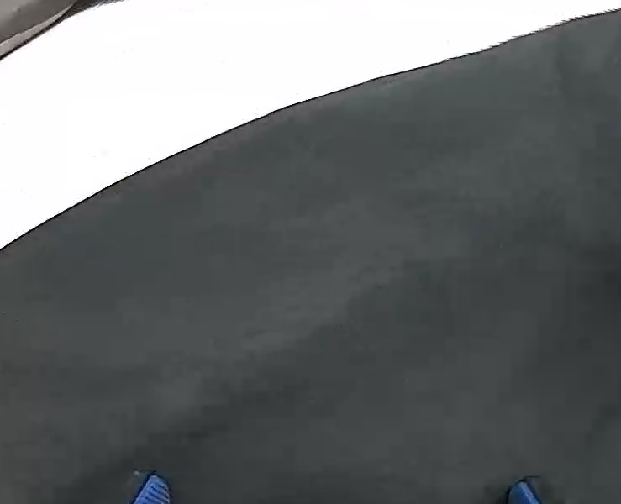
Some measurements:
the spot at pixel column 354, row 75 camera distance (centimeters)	33.5
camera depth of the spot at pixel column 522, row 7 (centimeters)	40.2
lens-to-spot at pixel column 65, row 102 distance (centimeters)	35.1
